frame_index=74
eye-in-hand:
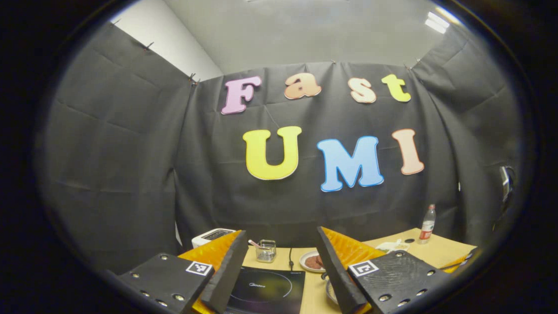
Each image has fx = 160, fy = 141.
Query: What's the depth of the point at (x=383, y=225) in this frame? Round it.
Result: 27 inches
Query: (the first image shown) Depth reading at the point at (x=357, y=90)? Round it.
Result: 36 inches
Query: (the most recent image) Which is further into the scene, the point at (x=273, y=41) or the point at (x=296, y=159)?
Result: the point at (x=273, y=41)
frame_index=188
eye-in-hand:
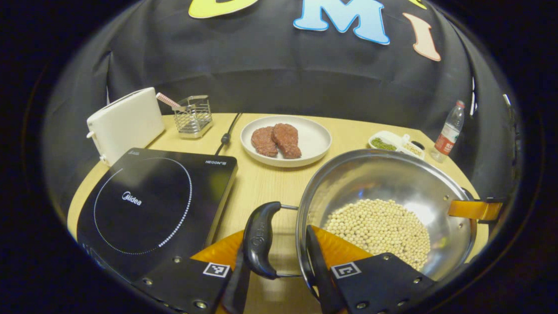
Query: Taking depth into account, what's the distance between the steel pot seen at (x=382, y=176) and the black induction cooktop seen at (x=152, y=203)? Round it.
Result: 14 inches
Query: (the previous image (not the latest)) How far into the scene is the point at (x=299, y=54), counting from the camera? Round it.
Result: 78 inches
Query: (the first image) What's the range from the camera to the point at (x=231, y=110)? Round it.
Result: 40 inches
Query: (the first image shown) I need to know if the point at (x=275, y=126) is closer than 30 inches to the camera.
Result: no
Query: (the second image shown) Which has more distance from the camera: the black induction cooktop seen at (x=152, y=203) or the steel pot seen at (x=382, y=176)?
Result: the steel pot
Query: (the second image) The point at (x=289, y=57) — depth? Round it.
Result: 17 inches
